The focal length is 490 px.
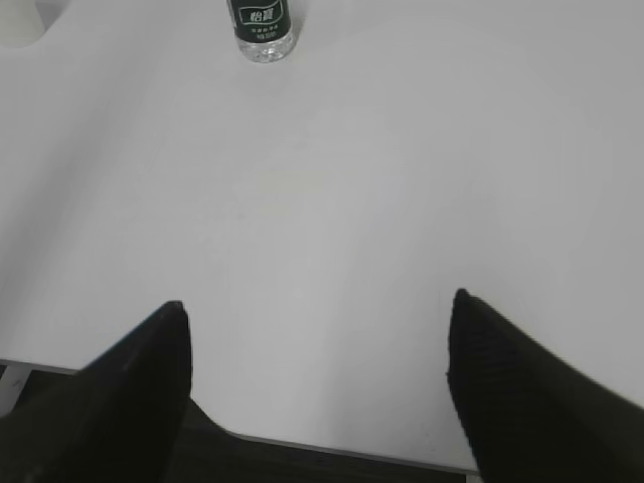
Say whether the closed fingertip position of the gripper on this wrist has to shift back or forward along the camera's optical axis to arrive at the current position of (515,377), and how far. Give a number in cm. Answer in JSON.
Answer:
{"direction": "back", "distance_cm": 3.5}

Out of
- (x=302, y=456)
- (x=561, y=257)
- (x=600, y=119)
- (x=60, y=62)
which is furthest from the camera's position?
(x=60, y=62)

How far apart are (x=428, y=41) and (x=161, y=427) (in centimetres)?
50.8

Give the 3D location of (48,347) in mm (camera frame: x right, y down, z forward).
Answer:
(-198, 89, 358)

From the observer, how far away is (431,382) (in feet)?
1.07

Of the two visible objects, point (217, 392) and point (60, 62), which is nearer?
point (217, 392)

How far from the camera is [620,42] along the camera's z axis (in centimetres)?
50.7

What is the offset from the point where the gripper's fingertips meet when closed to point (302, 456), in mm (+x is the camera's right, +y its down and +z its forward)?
(-13, 124, 196)

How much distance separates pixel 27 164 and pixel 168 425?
1.448ft

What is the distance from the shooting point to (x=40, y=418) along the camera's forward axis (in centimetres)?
7.2

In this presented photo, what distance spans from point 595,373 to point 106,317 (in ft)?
1.12

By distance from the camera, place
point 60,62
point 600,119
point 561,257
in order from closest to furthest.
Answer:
point 561,257 < point 600,119 < point 60,62

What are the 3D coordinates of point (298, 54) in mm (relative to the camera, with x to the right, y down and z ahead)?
(-28, -180, 529)

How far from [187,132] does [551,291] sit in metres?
0.34

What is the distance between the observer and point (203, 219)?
413mm

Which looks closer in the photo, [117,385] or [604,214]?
[117,385]

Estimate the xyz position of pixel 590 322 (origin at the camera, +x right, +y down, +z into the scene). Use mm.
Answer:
(183, 68, 343)

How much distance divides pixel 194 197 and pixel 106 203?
3.01 inches

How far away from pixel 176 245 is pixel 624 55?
1.529 ft

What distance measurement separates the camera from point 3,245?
1.348 ft

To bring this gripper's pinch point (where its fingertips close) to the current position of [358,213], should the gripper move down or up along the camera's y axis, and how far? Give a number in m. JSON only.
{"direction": "up", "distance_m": 0.033}

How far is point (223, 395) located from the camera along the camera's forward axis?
33.1 centimetres

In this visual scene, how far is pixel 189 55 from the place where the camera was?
1.771 feet

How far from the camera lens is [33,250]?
406 mm

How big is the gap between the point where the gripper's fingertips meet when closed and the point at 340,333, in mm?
235

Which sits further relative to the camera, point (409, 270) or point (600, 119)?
point (600, 119)

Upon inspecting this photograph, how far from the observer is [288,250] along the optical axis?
391 mm
